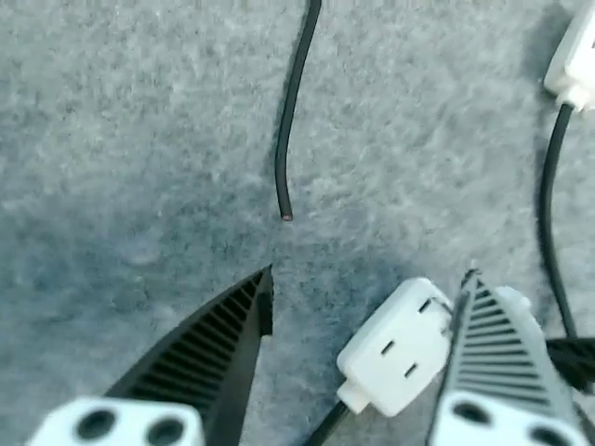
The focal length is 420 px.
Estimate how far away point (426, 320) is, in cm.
17.1
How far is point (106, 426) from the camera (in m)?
0.075
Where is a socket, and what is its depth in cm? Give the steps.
Location: (395, 358)
Endpoints: (348, 407), (447, 297)
Span in the image = √((447 − 348)² + (407 − 297)²) = 148 px
Physical span ≈ 6.1 cm
Distance from the camera = focal length × physical span / span in the image = 420 × 6.1 / 148 = 17.3 cm
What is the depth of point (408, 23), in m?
0.242
